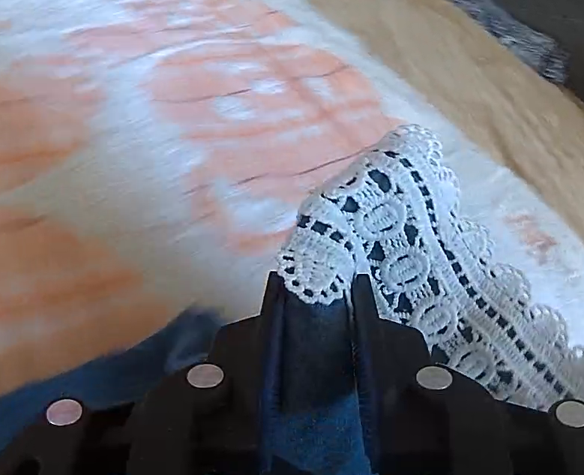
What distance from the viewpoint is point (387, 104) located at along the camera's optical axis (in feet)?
1.310

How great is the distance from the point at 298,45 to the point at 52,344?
326 mm

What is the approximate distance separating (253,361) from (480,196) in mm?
341

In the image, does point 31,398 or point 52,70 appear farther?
point 52,70

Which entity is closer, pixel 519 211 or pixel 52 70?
pixel 52 70

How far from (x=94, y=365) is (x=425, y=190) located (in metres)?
0.127

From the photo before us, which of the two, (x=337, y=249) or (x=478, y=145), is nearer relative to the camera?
(x=337, y=249)

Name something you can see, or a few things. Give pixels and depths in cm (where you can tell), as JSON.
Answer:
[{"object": "white lace hem", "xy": [397, 219]}, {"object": "orange-and-white patterned blanket", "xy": [22, 55], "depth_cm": 23.7}]

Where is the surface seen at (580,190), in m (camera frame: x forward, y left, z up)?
(0.521, -0.380, 0.051)

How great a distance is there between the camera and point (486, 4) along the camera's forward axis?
1.012 m

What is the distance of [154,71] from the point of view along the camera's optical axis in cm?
28.9

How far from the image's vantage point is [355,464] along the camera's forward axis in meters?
0.116

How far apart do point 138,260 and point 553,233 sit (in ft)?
1.243

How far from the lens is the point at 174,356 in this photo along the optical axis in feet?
0.520

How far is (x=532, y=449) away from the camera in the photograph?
0.065m

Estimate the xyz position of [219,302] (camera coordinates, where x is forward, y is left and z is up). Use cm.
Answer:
(20.9, 3.3, -3.0)

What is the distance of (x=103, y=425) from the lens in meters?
0.072

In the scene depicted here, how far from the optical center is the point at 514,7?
3.436 ft
